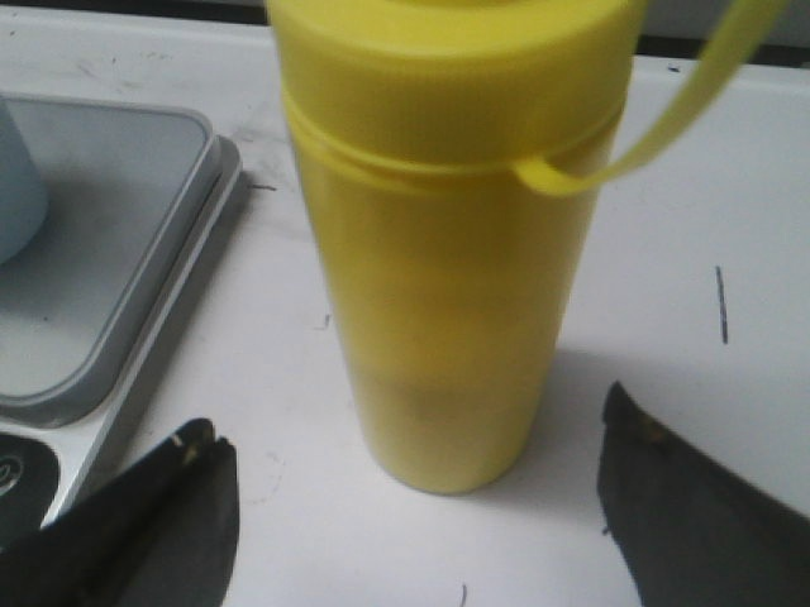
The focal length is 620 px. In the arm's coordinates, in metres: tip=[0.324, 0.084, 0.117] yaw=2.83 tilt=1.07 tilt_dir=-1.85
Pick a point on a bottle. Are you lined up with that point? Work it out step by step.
Bottle: pixel (449, 240)
Spot straight below the gripper: (437, 600)
Error right in the image ~ 0.008 m
Error up in the image ~ 0.024 m
Image right, in the arm's axes = (cos(yaw), sin(yaw)) = (cos(2.83), sin(2.83)) = (-0.952, 0.307)
Image up, in the arm's axes = (-sin(yaw), cos(yaw)) = (-0.307, -0.952)
Move = error right * image right + error up * image up = 0.008 * (-0.952, 0.307) + 0.024 * (-0.307, -0.952) = (-0.015, -0.020) m
New position = tip + move = (0.324, 0.084) + (-0.015, -0.020) = (0.309, 0.064) m
Length of the move = sqrt((-0.015)**2 + (-0.020)**2) = 0.025 m
Lined up (within 0.02 m)? 0.025 >= 0.02, so no
